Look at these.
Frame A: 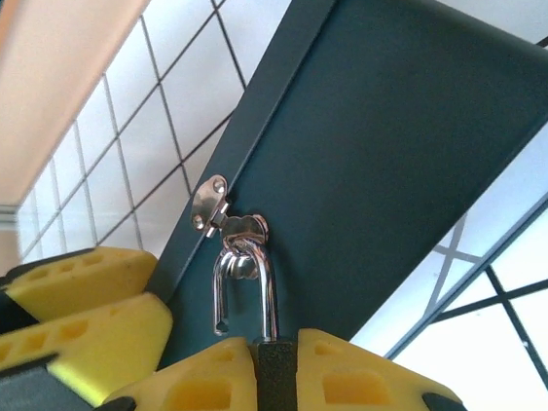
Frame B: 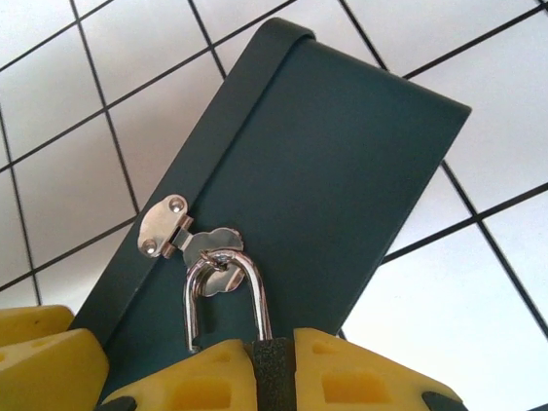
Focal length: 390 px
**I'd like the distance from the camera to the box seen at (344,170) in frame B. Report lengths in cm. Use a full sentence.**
The box seen at (344,170) in frame B is at a depth of 11.7 cm.

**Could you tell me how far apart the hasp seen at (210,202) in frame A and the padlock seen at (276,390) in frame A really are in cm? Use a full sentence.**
The distance of the hasp seen at (210,202) in frame A from the padlock seen at (276,390) in frame A is about 7.1 cm.

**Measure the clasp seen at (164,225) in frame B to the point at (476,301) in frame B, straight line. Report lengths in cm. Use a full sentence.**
The clasp seen at (164,225) in frame B and the point at (476,301) in frame B sit about 17.9 cm from each other.

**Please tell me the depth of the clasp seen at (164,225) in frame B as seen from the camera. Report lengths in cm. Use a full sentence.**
The range from the camera to the clasp seen at (164,225) in frame B is 12.4 cm.

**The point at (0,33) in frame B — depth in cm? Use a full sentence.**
The point at (0,33) in frame B sits 36.4 cm from the camera.

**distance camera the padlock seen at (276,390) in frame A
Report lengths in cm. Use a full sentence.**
Along the camera's viewing axis, the padlock seen at (276,390) in frame A is 6.8 cm out.

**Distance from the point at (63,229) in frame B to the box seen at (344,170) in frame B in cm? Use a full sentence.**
The point at (63,229) in frame B lies at a distance from the box seen at (344,170) in frame B of about 25.8 cm.

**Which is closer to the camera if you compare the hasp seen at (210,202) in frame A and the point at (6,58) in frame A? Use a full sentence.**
The nearer to the camera, of the hasp seen at (210,202) in frame A and the point at (6,58) in frame A, is the hasp seen at (210,202) in frame A.

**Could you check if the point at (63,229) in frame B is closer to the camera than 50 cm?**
Yes.

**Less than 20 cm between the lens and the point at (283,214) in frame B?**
Yes.

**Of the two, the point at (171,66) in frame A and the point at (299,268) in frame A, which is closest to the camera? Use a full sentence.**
Comparing how far the point at (171,66) in frame A and the point at (299,268) in frame A are from the camera, the nearer is the point at (299,268) in frame A.

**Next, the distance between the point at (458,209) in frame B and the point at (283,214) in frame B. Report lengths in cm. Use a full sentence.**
The point at (458,209) in frame B and the point at (283,214) in frame B are 15.1 cm apart.

